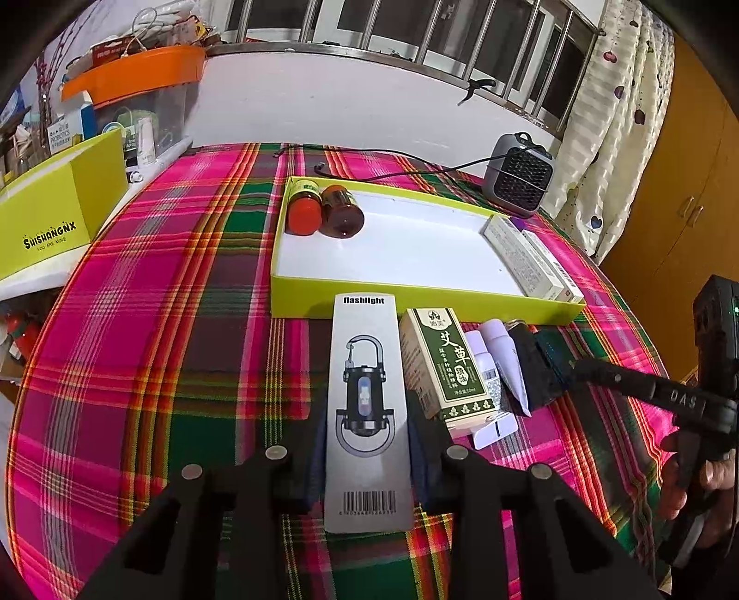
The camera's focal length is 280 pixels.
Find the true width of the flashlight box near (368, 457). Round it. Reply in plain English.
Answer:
The flashlight box near (368, 457) has a width of 3 cm.
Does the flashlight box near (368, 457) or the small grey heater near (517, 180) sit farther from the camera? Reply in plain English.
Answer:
Measured from the camera, the farther of the flashlight box near (368, 457) and the small grey heater near (517, 180) is the small grey heater.
